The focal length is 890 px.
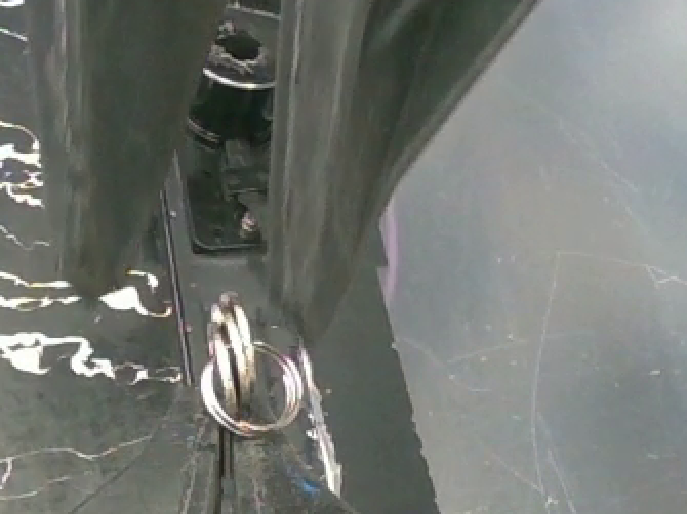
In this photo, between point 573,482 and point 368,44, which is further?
point 573,482

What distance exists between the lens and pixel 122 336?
46.4cm

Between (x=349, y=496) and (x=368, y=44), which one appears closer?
(x=368, y=44)

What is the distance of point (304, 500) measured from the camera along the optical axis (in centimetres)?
9.4

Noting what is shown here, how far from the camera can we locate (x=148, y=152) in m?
0.137

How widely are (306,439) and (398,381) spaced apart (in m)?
0.065

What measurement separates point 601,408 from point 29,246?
33.8cm

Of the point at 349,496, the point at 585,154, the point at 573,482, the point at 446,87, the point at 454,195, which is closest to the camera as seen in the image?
the point at 446,87

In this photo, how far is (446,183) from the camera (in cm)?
57.9

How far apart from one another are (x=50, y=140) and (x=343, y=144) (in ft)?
0.136

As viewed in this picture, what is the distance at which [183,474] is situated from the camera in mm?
101

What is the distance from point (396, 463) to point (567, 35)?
36.8 centimetres

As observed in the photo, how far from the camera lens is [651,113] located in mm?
664

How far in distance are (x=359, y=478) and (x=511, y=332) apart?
0.444 feet

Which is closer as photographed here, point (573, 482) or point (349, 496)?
point (349, 496)

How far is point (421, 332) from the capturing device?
517mm

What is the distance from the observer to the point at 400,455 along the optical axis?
1.556 feet

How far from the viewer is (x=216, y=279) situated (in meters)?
0.498

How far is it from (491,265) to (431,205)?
5.2 cm

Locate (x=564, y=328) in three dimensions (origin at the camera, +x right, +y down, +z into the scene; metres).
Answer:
(0.130, 0.043, 0.547)

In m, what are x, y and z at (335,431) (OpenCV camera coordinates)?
(-0.005, 0.093, 0.470)

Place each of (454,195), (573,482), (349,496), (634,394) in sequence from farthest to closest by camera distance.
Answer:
(454,195) > (634,394) > (573,482) > (349,496)

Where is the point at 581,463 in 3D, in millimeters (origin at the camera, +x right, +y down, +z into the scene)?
(130, 115, 504)
